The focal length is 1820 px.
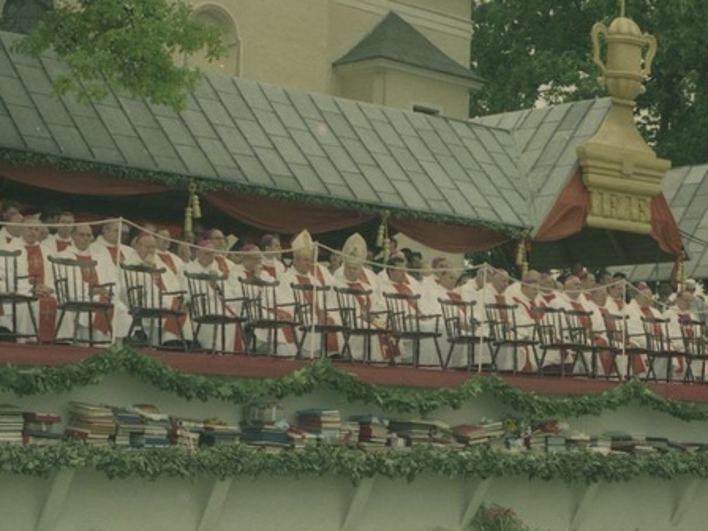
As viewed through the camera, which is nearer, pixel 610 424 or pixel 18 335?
pixel 18 335

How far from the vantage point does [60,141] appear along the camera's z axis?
21687 millimetres

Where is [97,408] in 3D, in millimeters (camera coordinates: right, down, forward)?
(-2323, 1293, 16432)

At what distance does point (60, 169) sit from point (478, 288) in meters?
5.15

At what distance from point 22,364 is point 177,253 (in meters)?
4.77

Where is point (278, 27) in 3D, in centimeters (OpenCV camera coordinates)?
(-134, -423, 3250)

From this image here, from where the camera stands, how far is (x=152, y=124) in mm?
23144

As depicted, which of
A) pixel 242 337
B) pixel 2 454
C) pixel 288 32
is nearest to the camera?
pixel 2 454

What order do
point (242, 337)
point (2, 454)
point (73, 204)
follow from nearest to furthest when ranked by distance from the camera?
point (2, 454)
point (242, 337)
point (73, 204)

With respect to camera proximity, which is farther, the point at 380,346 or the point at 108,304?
the point at 380,346

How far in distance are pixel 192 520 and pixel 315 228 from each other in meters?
8.05

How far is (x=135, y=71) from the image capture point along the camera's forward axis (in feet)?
65.2

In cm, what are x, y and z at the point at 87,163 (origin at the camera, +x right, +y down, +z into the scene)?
(-318, -122, 2173)

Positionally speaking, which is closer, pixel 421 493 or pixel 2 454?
pixel 2 454

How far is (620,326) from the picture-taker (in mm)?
22968

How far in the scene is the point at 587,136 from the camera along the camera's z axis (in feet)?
90.9

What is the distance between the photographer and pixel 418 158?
86.9 feet

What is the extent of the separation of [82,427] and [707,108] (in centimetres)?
2558

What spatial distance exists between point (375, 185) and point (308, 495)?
7907mm

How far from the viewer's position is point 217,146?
23648 mm

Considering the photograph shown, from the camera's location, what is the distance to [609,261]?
29.2 m

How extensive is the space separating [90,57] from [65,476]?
566 cm

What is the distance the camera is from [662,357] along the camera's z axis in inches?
916
